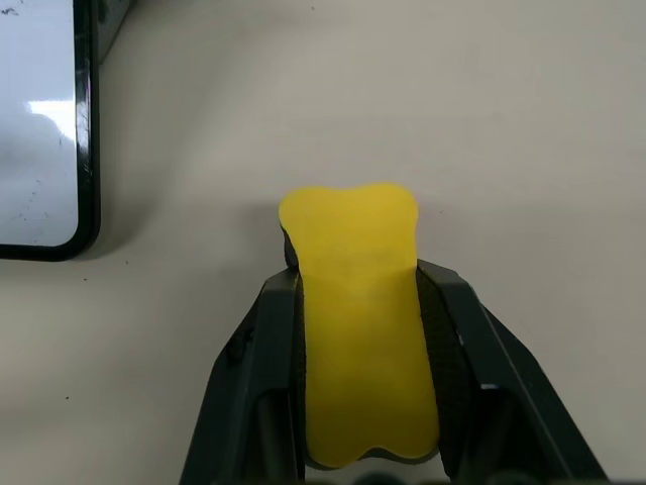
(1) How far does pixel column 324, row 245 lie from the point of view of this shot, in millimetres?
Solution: approx. 94 mm
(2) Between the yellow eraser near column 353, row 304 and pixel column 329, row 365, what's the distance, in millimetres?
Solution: approx. 14 mm
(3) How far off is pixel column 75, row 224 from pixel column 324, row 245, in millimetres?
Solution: approx. 58 mm
